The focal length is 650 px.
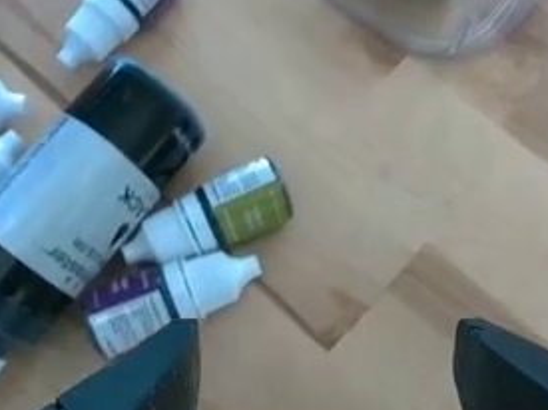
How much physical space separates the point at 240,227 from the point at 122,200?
3.2cm

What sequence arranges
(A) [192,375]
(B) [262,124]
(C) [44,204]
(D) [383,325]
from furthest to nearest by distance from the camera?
1. (B) [262,124]
2. (D) [383,325]
3. (C) [44,204]
4. (A) [192,375]

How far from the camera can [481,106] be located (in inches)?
8.04

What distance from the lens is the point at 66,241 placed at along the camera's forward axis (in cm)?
16.2

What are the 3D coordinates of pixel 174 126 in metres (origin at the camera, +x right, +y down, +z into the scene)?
(-0.026, -0.021, 0.174)

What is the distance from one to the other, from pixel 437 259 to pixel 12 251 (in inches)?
4.52

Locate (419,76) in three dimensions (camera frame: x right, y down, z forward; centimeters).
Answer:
(4.6, -4.0, 20.8)

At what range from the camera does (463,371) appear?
10.1 cm

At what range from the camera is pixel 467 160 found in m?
0.198

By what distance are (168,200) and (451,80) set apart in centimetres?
9.6

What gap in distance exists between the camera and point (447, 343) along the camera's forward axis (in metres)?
0.180

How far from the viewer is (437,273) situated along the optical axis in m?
0.187

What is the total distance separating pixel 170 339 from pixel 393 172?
11.7 cm

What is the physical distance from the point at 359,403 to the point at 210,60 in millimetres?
115

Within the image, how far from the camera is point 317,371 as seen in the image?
0.178 metres

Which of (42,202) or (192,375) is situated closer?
(192,375)

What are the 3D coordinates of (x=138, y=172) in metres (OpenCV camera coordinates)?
(-0.035, -0.008, 0.170)

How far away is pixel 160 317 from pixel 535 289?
0.106 metres

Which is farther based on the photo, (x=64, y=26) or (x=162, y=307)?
(x=64, y=26)

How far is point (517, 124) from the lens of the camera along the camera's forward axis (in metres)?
0.202

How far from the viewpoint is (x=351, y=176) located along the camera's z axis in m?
0.197

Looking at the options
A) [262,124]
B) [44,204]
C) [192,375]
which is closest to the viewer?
[192,375]

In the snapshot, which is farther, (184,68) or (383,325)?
(184,68)
